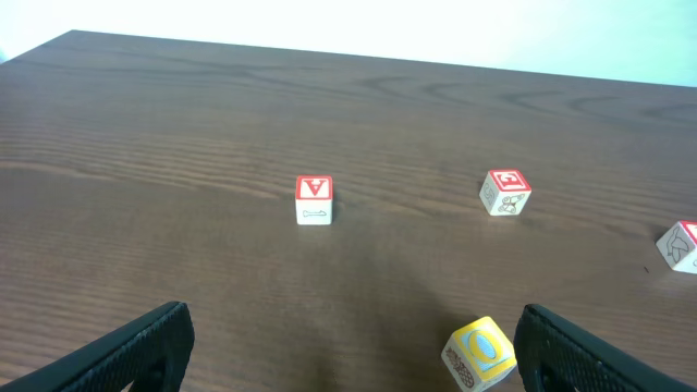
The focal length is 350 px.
Q: Along the viewing direction, how far away is the spot at (196, 139)?
A. 15.3 inches B. 8.7 inches
A: A.
Q: Please report the distance between the lens and the spot at (56, 258).
A. 35.0 inches B. 19.2 inches C. 10.5 inches
A: C.
Q: What's the spatial distance between the spot at (334, 168) and the spot at (196, 139)?
A. 10.5 inches B. 6.2 inches C. 3.7 inches
A: B.
Q: Report the point-to-point distance between the spot at (464, 257) and the spot at (56, 258).
A. 12.6 inches B. 8.2 inches C. 19.2 inches
A: A.
Q: depth from camera for the spot at (674, 323)
A. 14.4 inches B. 10.1 inches
A: B.
Q: Please compute the straight-line distance between the spot at (485, 72) and the spot at (539, 154).
A. 8.4 inches B. 17.7 inches
A: A.
